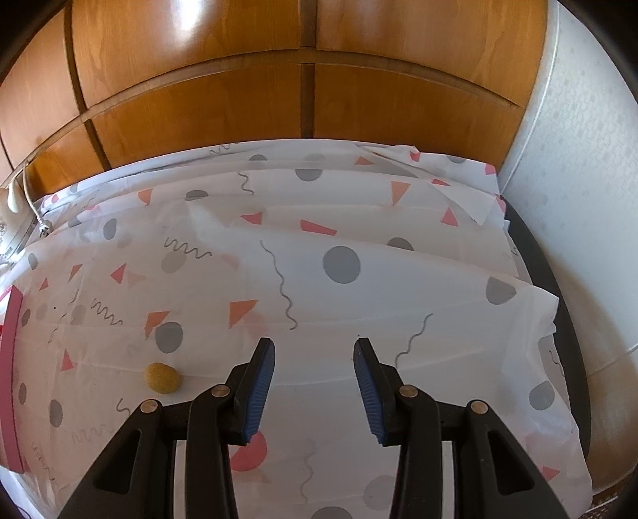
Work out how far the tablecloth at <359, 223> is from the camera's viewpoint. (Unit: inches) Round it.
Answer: 10 in, roughly.
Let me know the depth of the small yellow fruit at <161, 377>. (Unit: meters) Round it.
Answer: About 0.15 m from the camera.
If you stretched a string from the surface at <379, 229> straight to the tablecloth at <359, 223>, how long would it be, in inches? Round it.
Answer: The distance is about 1 in.
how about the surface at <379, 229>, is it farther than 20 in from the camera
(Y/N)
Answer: N
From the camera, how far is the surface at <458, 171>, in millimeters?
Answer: About 260 mm.
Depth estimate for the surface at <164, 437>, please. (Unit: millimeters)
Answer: It's 56 mm away.
